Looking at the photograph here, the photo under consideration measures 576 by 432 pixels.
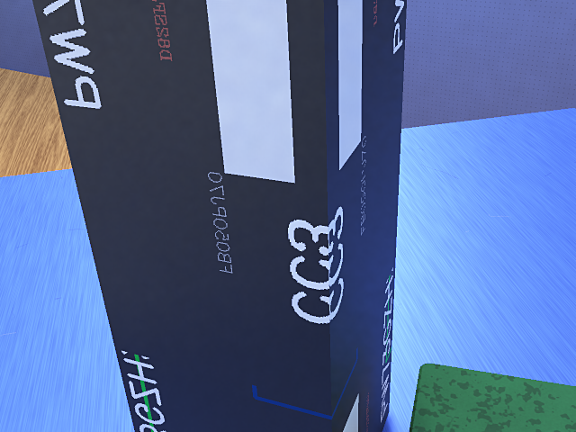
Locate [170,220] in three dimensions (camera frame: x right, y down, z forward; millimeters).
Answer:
(-29, 1, 161)

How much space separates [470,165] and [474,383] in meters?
0.26

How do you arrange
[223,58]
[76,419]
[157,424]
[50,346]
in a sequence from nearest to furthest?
[223,58]
[157,424]
[76,419]
[50,346]

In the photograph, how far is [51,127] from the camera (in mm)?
2816

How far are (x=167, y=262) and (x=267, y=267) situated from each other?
0.094 feet

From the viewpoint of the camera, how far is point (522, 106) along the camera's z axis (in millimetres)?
2188

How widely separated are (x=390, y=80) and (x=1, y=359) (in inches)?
8.95

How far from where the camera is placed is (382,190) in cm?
19.0

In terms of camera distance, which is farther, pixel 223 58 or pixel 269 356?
pixel 269 356

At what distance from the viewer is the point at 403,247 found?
0.37 meters

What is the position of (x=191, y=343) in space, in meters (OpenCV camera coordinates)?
(-0.027, 0.035, 0.180)

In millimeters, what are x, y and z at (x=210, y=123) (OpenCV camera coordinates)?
(-17, -20, 142)

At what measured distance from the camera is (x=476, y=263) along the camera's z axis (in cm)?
35.1

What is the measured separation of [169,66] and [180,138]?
0.054 ft

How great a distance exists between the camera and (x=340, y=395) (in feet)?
0.59

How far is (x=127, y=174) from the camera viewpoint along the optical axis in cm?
15.8

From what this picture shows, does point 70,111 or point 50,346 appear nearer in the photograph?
point 70,111

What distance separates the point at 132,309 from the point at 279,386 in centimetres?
4.6

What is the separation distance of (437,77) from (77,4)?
2275mm

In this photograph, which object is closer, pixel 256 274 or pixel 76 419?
pixel 256 274

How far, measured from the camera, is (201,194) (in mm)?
153

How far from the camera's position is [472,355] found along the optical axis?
29.0cm

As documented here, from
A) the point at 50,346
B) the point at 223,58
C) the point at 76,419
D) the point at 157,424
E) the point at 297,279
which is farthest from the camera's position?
the point at 50,346
